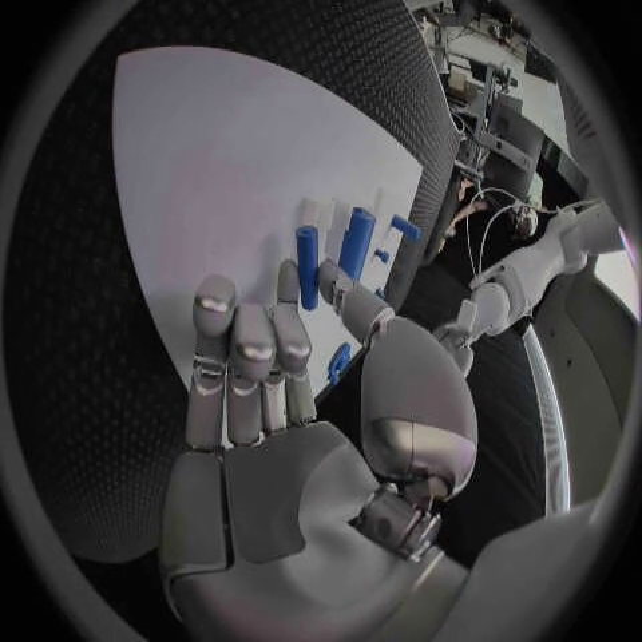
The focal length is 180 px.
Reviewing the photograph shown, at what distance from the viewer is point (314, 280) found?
13.2 cm

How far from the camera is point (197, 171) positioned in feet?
0.207

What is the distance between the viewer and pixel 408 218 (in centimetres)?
30.6

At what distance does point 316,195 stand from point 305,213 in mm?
14

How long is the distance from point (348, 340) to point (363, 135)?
0.913 ft

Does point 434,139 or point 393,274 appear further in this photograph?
point 393,274

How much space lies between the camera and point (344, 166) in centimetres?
12.7

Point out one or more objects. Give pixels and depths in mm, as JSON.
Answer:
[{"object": "small blue cylinder", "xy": [309, 264], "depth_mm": 122}]

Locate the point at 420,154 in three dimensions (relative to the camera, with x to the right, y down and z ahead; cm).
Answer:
(17.6, -22.4, 22.4)

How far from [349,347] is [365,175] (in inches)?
9.90

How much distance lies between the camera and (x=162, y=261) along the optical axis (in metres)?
0.069

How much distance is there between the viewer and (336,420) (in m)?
0.443

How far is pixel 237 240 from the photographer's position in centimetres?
9.7

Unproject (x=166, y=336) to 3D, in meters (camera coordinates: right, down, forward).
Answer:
(-0.090, 0.008, 0.087)

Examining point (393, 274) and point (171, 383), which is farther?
point (393, 274)

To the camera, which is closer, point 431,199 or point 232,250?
point 232,250

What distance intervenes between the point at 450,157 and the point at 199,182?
2.064ft

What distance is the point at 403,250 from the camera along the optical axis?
367 mm
